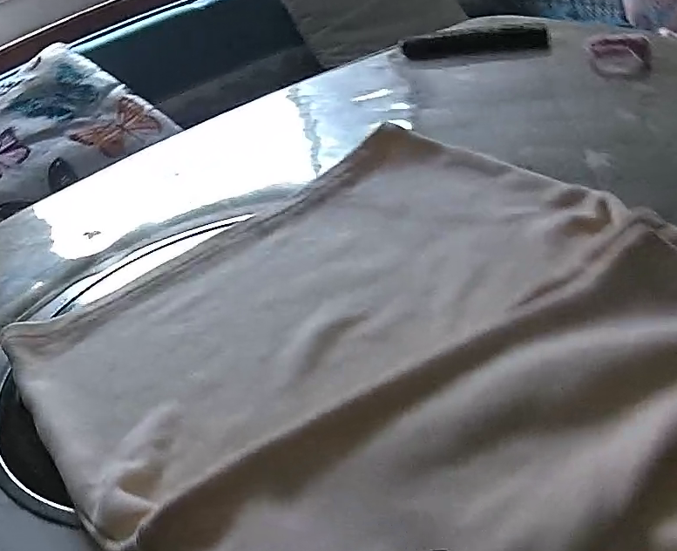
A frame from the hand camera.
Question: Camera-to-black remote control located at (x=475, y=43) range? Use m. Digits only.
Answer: 0.666

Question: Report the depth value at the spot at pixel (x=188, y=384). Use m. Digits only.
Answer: 0.269

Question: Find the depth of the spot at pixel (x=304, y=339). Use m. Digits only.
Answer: 0.280

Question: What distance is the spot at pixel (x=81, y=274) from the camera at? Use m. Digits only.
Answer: 0.400

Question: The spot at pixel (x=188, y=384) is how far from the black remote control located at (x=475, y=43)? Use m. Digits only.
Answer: 0.543

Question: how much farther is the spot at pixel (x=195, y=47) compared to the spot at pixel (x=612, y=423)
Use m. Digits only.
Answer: 1.687

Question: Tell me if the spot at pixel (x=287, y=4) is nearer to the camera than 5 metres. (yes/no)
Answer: yes

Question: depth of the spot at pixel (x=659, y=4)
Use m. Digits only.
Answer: 1.709

